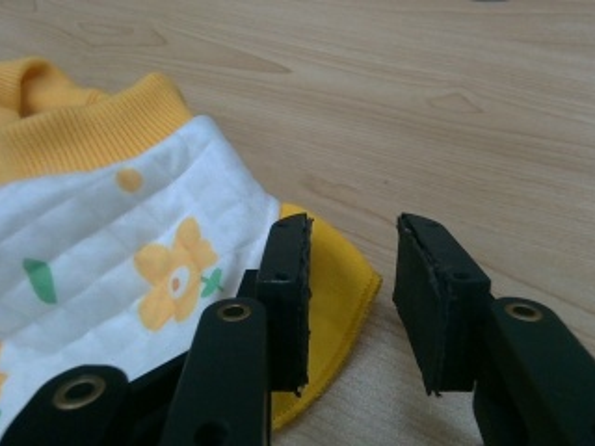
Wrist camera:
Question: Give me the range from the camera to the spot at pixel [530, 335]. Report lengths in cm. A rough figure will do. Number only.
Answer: 6

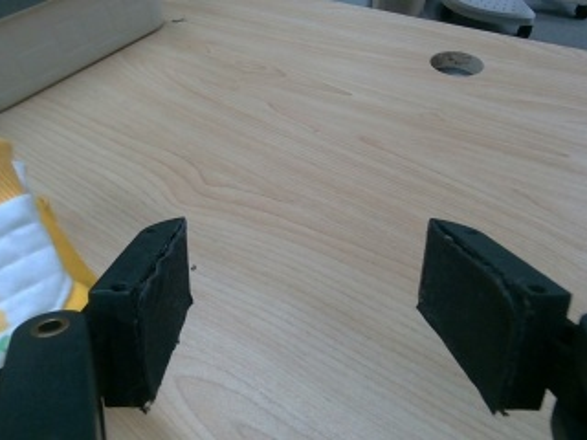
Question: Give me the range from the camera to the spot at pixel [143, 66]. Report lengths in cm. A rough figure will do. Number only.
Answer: 41

